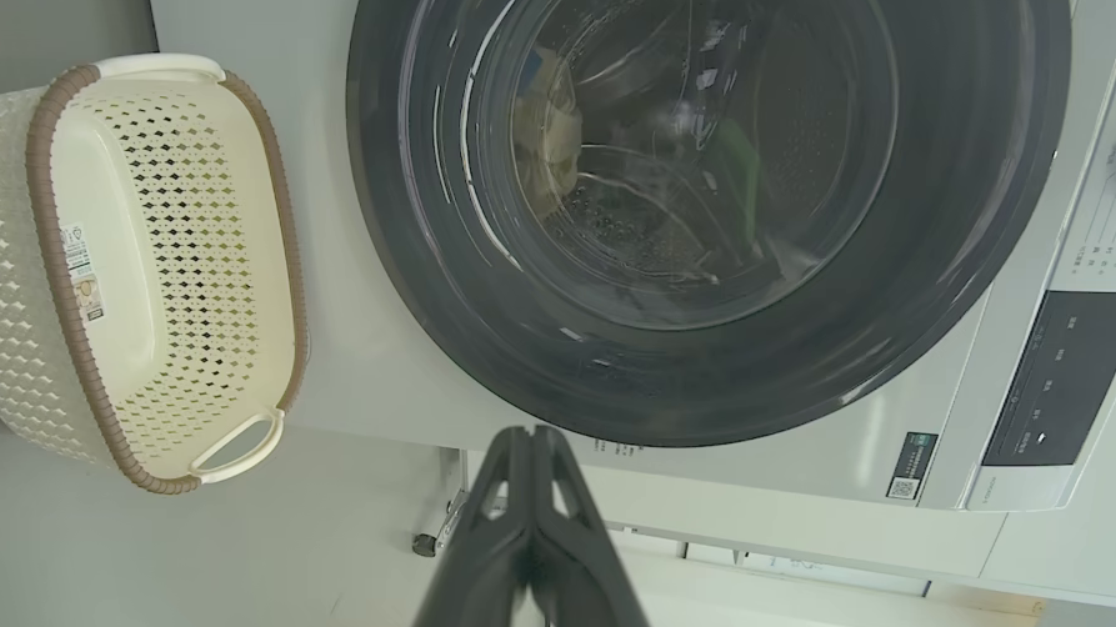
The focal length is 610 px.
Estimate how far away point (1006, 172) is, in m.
0.367
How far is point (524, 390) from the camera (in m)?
0.492
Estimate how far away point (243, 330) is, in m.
0.538
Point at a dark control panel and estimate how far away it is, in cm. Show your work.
Location: (1064, 376)
Edges: (1028, 466), (1097, 292)
Span in pixels = sqrt((1097 - 1028)^2 + (466 - 292)^2) = 187 px
True span: about 14.4 cm
Depth = focal length * true span / span in pixels = 610 * 14.4 / 187 = 47.0 cm
